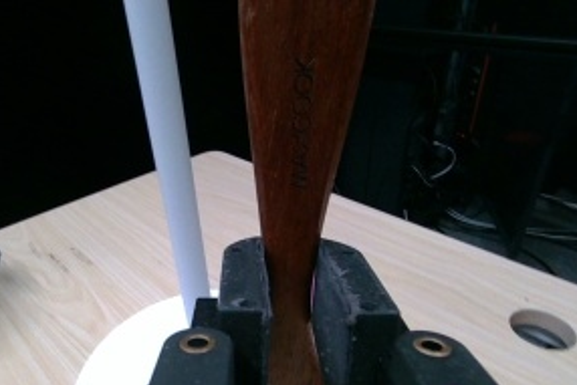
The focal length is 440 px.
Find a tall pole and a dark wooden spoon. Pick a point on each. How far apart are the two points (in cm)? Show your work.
Tall pole: pixel (166, 152), depth ~ 23.6 cm
Dark wooden spoon: pixel (303, 142), depth ~ 8.0 cm
Offset in the image plane ~ 6.1 cm
Depth offset = 23.6 - 8.0 = 15.6 cm
Straight-line distance = sqrt(offset in the image plane**2 + depth offset**2) = sqrt(6.1**2 + 15.6**2) = 16.8 cm
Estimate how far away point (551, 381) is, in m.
0.323
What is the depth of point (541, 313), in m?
0.386
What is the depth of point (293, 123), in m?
0.078
